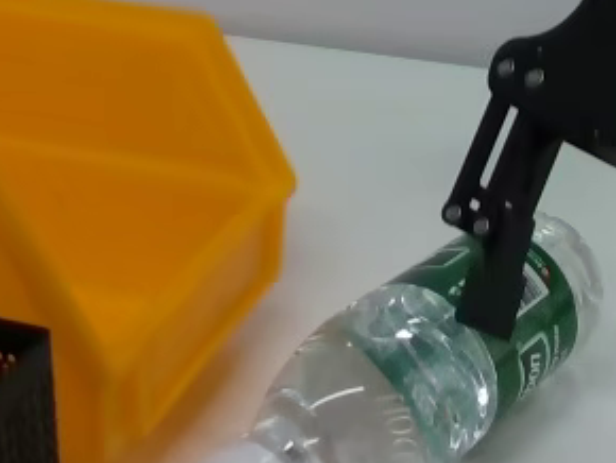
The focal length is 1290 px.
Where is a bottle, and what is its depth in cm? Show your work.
Pixel: (391, 389)
Endpoints: (327, 321), (453, 462)
Size in pixels = √((453 − 327)² + (462 − 321)²) = 189 px
Actual size ≈ 5.8 cm
Distance from the camera = focal length × actual size ÷ size in pixels = 1290 × 5.8 ÷ 189 = 39.6 cm
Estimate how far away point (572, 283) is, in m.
0.45
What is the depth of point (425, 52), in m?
0.81
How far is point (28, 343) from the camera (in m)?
0.29
